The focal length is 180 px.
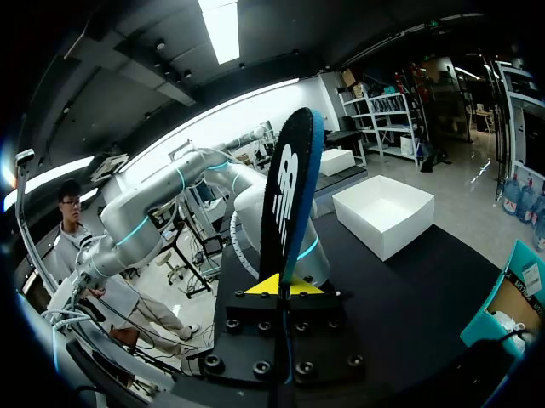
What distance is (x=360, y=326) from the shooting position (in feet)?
1.282

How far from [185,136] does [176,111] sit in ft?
2.581

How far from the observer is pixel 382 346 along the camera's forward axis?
1.006ft

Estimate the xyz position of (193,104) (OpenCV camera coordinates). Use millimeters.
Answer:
(-2396, -2754, 3638)

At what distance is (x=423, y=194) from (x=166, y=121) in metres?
5.363

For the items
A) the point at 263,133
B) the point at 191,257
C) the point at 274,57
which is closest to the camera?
the point at 263,133

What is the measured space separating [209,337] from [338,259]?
1498mm

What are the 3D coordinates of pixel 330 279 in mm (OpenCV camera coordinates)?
(163, 251, 593)

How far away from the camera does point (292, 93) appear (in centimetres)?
402.0

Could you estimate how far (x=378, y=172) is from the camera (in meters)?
3.053

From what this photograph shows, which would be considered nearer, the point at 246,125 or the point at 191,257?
the point at 191,257

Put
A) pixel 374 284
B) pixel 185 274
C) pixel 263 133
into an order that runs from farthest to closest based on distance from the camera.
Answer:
pixel 185 274 > pixel 263 133 > pixel 374 284

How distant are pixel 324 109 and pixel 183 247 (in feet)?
16.050

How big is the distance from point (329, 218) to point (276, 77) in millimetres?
4516

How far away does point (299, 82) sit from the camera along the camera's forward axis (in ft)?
12.961

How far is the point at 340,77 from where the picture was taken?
3.940 m

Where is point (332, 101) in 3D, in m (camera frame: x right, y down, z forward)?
(1.300, -2.978, 4.176)

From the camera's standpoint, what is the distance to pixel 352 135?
327.1cm

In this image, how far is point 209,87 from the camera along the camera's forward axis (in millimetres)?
3551

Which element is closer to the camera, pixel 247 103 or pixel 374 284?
pixel 374 284

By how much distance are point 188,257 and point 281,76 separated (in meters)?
4.757

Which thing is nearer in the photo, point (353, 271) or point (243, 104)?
point (353, 271)

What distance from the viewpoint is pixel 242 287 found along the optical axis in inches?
27.91
